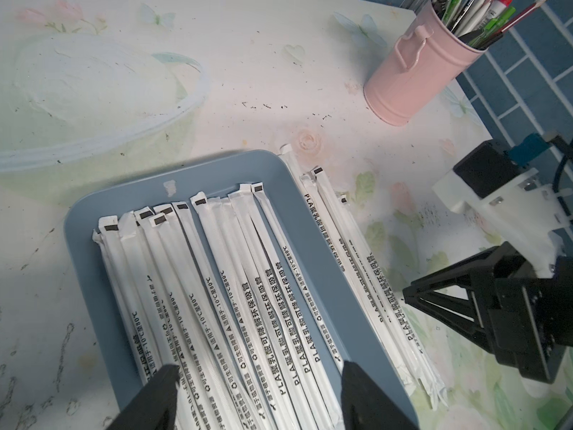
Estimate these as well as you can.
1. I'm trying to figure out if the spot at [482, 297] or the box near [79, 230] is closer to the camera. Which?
The box near [79, 230]
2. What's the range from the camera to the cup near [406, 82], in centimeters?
Approx. 35.8 cm
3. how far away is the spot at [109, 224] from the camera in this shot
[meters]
Approx. 0.178 m
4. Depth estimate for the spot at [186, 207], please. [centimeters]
Approx. 21.2 cm
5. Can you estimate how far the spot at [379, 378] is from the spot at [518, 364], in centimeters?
Approx. 9.2 cm
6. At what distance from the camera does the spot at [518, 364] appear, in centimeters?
Approx. 17.0 cm
